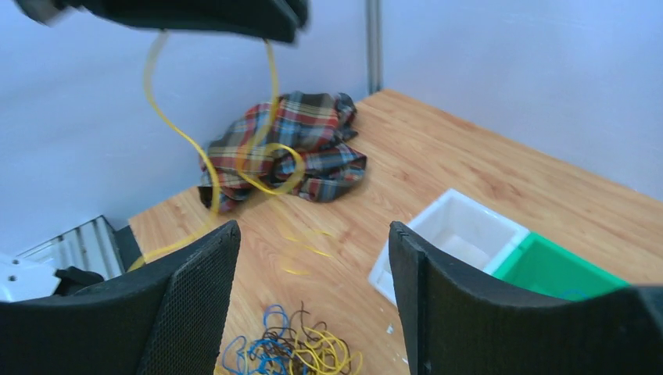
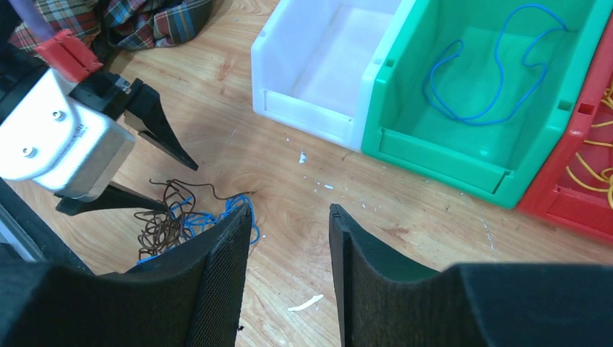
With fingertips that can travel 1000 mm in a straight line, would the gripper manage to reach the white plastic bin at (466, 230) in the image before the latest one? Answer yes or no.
Yes
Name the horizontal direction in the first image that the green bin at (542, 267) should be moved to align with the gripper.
Left
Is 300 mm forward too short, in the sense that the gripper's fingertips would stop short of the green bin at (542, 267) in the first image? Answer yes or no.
No
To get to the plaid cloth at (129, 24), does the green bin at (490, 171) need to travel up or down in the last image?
Up
